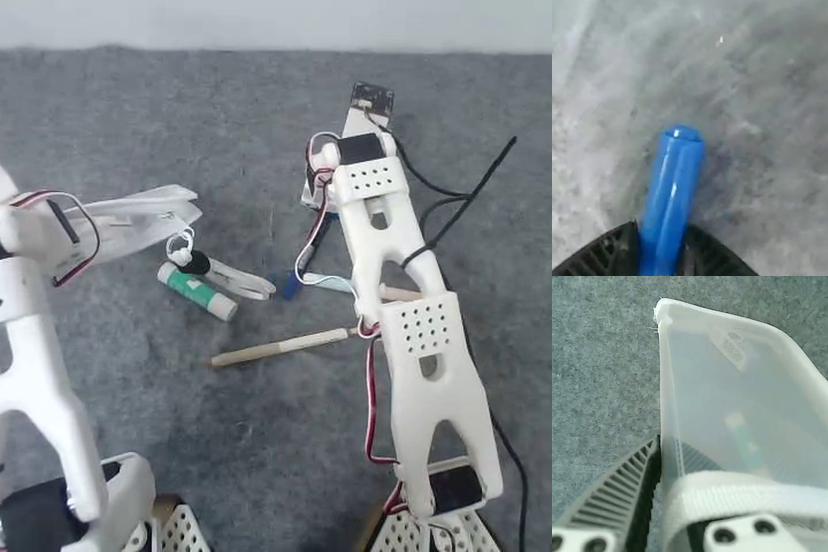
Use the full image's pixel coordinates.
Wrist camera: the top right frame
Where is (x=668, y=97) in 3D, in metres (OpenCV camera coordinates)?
(-0.006, -0.010, 0.114)

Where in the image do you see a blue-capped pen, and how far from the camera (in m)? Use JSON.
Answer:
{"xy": [671, 176], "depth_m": 0.103}

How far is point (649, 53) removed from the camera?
0.113 m

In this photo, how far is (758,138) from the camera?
11.2 cm

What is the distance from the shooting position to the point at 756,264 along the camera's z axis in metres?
0.117

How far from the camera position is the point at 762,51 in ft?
0.358

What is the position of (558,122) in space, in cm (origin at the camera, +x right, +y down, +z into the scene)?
(-3.6, -0.4, 11.9)

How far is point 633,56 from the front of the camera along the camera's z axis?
11.4 cm

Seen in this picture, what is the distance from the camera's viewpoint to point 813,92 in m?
0.109

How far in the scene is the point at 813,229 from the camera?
0.373 feet

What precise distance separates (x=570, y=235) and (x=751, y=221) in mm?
51

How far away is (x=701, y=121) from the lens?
0.372ft

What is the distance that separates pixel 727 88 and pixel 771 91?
0.036 feet
